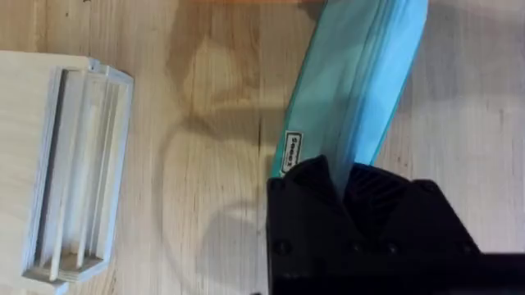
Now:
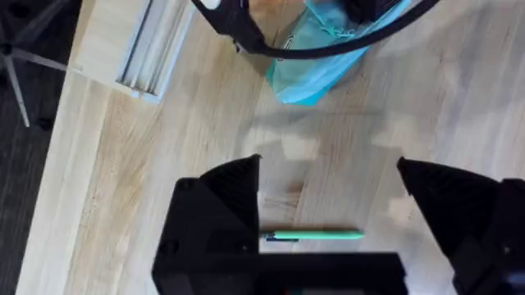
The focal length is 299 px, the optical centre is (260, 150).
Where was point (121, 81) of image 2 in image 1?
[35, 264]
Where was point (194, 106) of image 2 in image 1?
[165, 258]
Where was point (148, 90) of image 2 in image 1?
[85, 255]
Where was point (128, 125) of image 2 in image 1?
out of view
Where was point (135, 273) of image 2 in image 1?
out of view
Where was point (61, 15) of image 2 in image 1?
out of view
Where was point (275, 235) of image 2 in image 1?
out of view
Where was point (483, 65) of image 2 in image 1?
out of view
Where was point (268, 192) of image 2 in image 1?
out of view
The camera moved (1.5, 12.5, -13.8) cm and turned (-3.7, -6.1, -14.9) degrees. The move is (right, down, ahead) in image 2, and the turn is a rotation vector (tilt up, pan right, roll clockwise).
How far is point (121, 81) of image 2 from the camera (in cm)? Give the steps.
Match in image 1: (35, 264)
Lens distortion: small
Corrected for the turn = (35, 264) rotated by (3.7, 6.1, 14.9) degrees = (67, 183)
Disparity in y = 183 - 81 = 102 px
Pixels from centre = 183 - 150 = 33 px
Depth = (focal length * move down - pixels from centre * move ahead) / disparity = (299 * 12.5 - 33 * (-13.8)) / 102 = (3737.5 - (-455.4)) / 102 = 4192.9 / 102 = 41.1 cm
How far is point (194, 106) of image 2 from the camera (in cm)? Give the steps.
Match in image 1: (165, 258)
Lens distortion: small
Corrected for the turn = (165, 258) rotated by (3.7, 6.1, 14.9) degrees = (179, 211)
Disparity in y = 211 - 106 = 105 px
Pixels from centre = 211 - 150 = 61 px
Depth = (focal length * move down - pixels from centre * move ahead) / disparity = (299 * 12.5 - 61 * (-13.8)) / 105 = (3737.5 - (-841.8)) / 105 = 4579.3 / 105 = 43.6 cm
